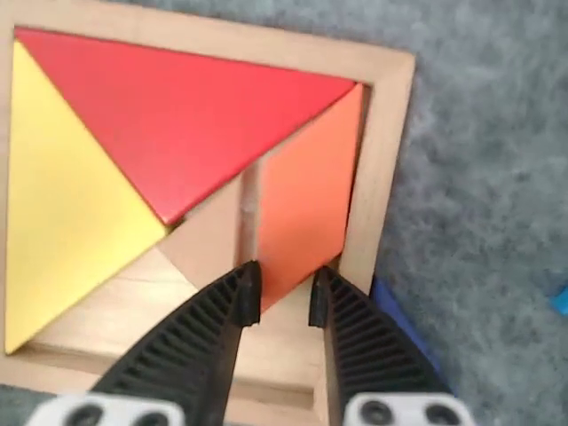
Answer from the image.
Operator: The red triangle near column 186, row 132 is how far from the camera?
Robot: 116 mm.
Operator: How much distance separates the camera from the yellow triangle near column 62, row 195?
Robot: 122 mm.
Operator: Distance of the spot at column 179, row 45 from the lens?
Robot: 111 mm.
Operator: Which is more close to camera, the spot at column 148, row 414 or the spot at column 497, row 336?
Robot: The spot at column 148, row 414.
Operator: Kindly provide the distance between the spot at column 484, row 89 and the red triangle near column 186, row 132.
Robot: 88 mm.
